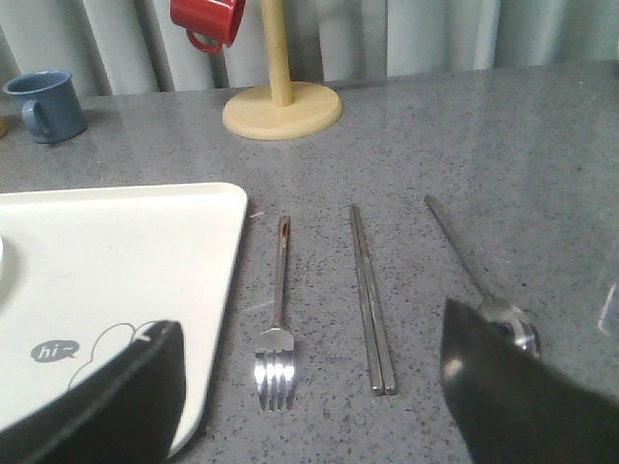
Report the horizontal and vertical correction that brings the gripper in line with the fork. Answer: Left by 2.4 cm, then down by 11.5 cm.
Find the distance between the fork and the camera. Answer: Approx. 29.1 cm.
